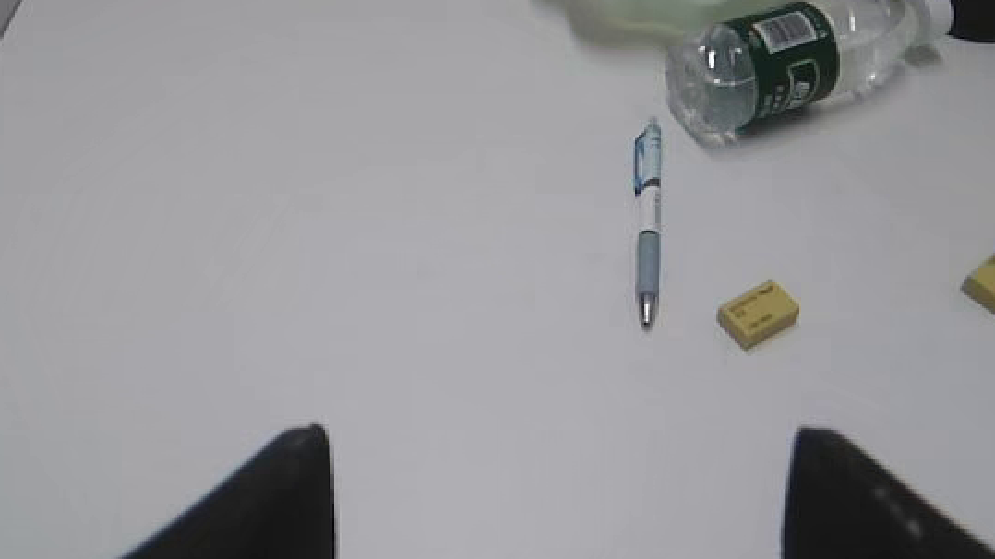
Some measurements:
To be in line with the bottle, the fingertips should slide 11.7 centimetres to the right.
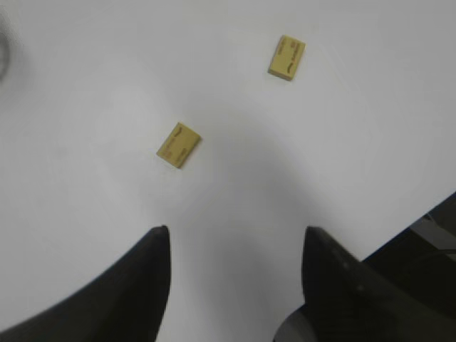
To be in line with the yellow eraser at (x=290, y=49), the fingertips should slide 5.0 centimetres to the right.
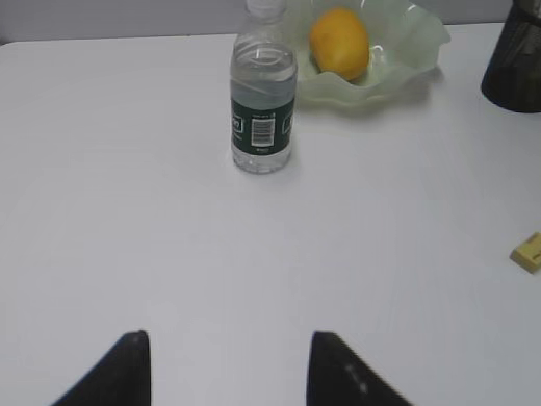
To be in line with the yellow eraser, the fingertips should slide 24.8 centimetres to the right.
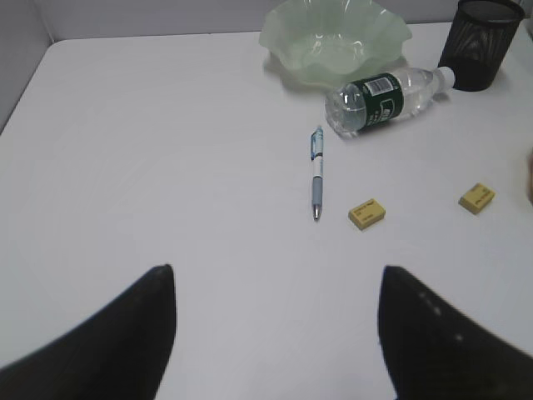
To be in line with the yellow eraser at (x=369, y=212), the fingertips should slide 10.1 centimetres to the right.
